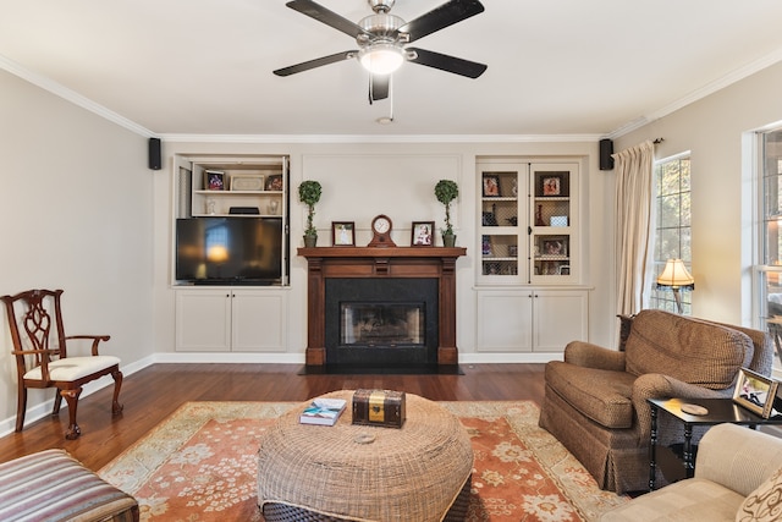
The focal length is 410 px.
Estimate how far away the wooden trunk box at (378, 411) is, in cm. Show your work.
Edge pixels: (351, 408), (405, 408)
True size: about 26.1 cm
Size in the image = 405 - 351 = 54 px
Depth = focal length * true size / size in the image = 410 * 26.1 / 54 = 198.2 cm
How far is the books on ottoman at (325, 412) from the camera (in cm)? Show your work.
Edge pixels: (302, 410), (342, 412)
True size: about 19.9 cm
Size in the image = sqrt((342 - 302)^2 + (412 - 410)^2) = 40 px
Depth = focal length * true size / size in the image = 410 * 19.9 / 40 = 204.0 cm
